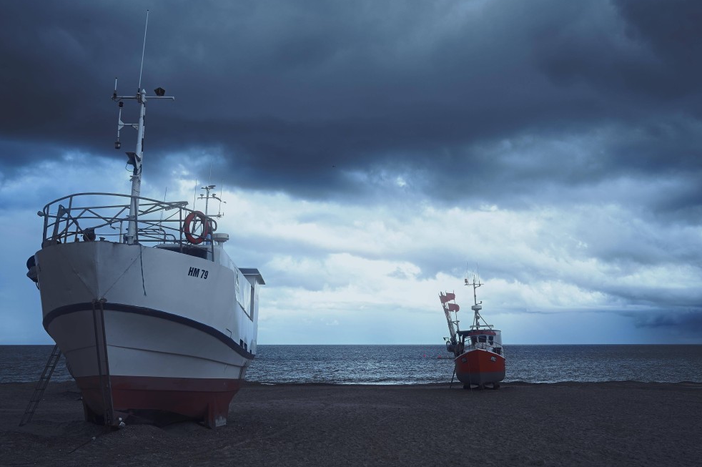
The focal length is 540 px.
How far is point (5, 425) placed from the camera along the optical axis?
16746 millimetres

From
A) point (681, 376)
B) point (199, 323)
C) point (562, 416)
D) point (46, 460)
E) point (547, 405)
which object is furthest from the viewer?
point (681, 376)

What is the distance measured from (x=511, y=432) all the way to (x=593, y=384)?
2928 cm

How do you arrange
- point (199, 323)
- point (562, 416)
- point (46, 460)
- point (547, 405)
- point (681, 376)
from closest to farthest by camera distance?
1. point (46, 460)
2. point (199, 323)
3. point (562, 416)
4. point (547, 405)
5. point (681, 376)

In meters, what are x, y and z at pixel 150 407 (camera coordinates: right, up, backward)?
(-4.82, -4.18, -13.19)

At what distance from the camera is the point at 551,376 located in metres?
58.8

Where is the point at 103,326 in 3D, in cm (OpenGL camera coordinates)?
(-551, -207, -1215)

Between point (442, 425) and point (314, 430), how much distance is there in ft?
14.0

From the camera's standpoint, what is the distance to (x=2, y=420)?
1835 centimetres

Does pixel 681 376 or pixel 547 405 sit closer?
pixel 547 405

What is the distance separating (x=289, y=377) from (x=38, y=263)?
49.4m

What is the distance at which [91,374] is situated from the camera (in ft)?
42.3

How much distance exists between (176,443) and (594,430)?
471 inches

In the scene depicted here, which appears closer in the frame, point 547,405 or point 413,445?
point 413,445

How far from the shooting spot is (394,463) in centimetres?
1161

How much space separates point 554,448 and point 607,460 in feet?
5.32

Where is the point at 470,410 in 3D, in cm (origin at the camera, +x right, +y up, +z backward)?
(501, -741, -2258)

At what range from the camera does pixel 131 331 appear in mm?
12441

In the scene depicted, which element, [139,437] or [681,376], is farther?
[681,376]

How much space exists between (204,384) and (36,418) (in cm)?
887

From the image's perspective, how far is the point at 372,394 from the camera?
32.5m

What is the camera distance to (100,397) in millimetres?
13206

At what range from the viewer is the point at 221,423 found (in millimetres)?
15848
